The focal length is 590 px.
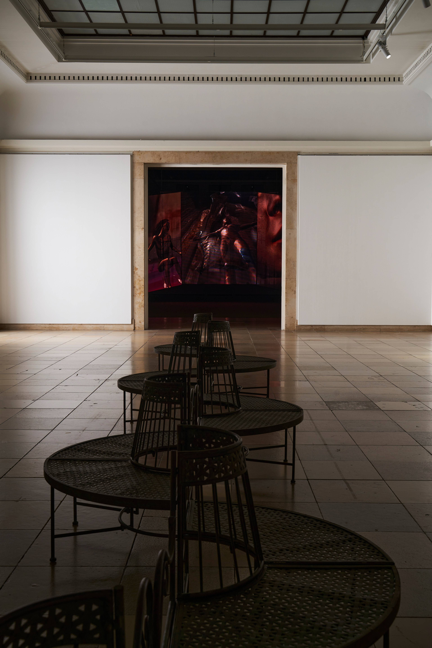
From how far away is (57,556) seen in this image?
3033 millimetres

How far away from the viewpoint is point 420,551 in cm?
308

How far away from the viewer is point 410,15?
33.4 ft

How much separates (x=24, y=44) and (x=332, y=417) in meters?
9.83

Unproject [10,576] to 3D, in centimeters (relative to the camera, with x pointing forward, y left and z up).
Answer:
(280, 98, -120)

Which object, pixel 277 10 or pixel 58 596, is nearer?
pixel 58 596

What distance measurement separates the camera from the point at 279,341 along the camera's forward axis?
480 inches

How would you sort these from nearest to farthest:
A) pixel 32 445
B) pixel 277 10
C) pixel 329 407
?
pixel 32 445 < pixel 329 407 < pixel 277 10

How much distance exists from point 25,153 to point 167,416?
1056cm

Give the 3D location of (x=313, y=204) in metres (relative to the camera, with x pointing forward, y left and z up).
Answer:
(14.08, -2.35, 2.86)

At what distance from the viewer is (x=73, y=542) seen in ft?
10.5

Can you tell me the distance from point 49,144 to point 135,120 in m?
2.09

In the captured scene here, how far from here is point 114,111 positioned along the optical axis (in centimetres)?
1376

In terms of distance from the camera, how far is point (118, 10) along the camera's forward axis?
11.0m

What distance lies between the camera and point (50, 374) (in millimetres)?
8398

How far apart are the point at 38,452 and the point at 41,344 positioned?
7317 millimetres

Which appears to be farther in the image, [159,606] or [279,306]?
[279,306]

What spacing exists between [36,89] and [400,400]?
1110cm

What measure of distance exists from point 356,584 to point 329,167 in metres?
13.1

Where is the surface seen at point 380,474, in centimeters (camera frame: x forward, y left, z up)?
(427, -120, -110)

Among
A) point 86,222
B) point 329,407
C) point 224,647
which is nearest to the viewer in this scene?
point 224,647

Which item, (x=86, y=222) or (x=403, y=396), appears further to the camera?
(x=86, y=222)

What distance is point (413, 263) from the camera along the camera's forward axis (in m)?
14.1
